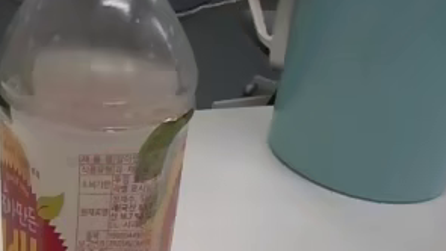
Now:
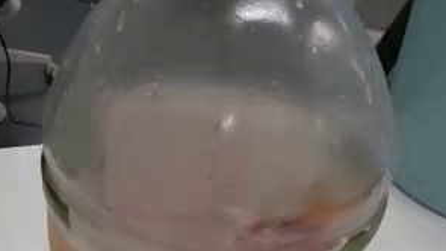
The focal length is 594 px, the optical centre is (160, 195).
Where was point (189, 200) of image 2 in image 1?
[74, 96]
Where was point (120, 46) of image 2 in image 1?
[39, 16]
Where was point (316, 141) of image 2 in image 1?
[139, 67]
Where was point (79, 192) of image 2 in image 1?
[16, 97]
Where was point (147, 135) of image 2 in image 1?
[52, 61]
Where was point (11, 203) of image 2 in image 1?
out of view
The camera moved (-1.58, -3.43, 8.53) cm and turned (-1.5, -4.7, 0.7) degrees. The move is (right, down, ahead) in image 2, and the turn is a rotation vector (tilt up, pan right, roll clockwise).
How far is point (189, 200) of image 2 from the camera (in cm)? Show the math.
Match in image 1: (74, 96)
Lens distortion: small
With the camera's turn undone = (74, 96) rotated by (1.5, 4.7, -0.7) degrees = (122, 82)
Disparity in y = 82 − 200 = -118 px
Pixels from centre = 82 − 195 = -113 px
Depth = (focal length × move down − pixels from centre × move ahead) ÷ disparity = (594 × (-3.43) − (-113) × 8.53) ÷ (-118) = (-2037.42 − (-963.89)) ÷ (-118) = -1073.53 ÷ (-118) = 9.1 cm
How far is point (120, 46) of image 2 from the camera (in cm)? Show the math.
Match in image 1: (39, 16)
Lens distortion: small
With the camera's turn undone = (39, 16) rotated by (1.5, 4.7, -0.7) degrees = (86, 3)
Disparity in y = 3 − 46 = -43 px
Pixels from centre = 3 − 195 = -192 px
Depth = (focal length × move down − pixels from centre × move ahead) ÷ disparity = (594 × (-3.43) − (-192) × 8.53) ÷ (-43) = (-2037.42 − (-1637.76)) ÷ (-43) = -399.66 ÷ (-43) = 9.3 cm
